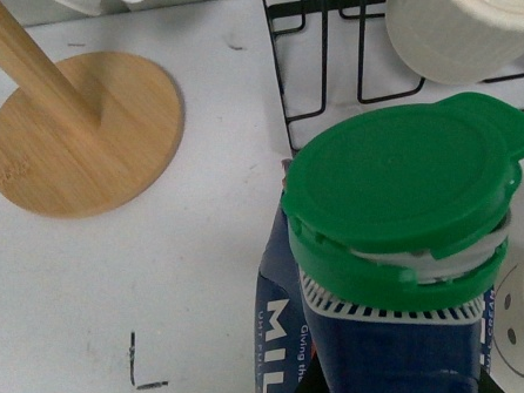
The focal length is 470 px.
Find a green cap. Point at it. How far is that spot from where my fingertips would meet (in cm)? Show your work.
Where the fingertips would meet: pixel (367, 265), depth ~ 10.2 cm
Green cap: pixel (405, 177), depth ~ 6.5 cm
Ahead = object depth - fingertip depth = 6.5 - 10.2 = -3.7 cm
Right of the fingertips ~ 0.2 cm
Down from the fingertips ~ -2.0 cm
Straight-line distance = sqrt(ahead**2 + right**2 + down**2) = sqrt((-3.7)**2 + 0.2**2 + (-2.0)**2) = 4.2 cm
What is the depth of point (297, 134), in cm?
31.0
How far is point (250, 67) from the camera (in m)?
0.341
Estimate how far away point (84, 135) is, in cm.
29.8
